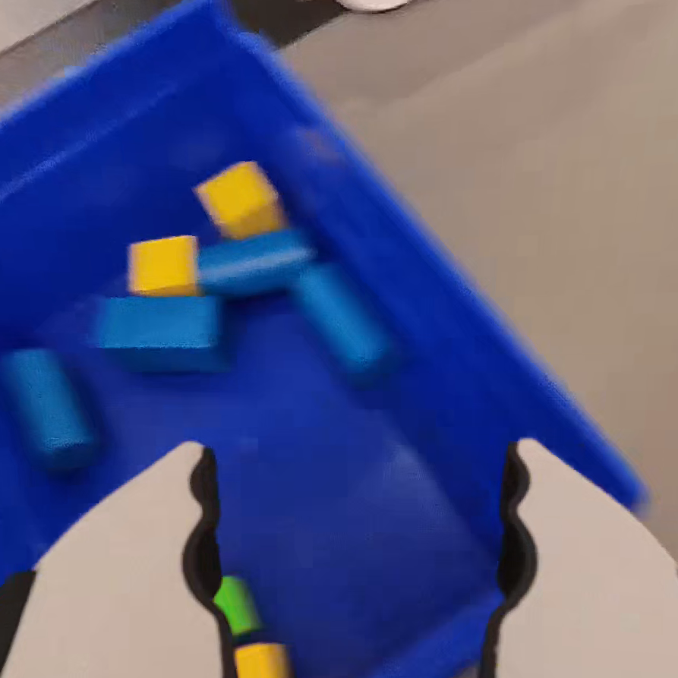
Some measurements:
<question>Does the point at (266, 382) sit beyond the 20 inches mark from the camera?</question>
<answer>no</answer>
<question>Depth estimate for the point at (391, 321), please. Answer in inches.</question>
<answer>11.8</answer>
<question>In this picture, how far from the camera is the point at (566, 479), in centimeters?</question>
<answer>10.6</answer>
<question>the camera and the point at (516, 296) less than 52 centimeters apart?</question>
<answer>yes</answer>
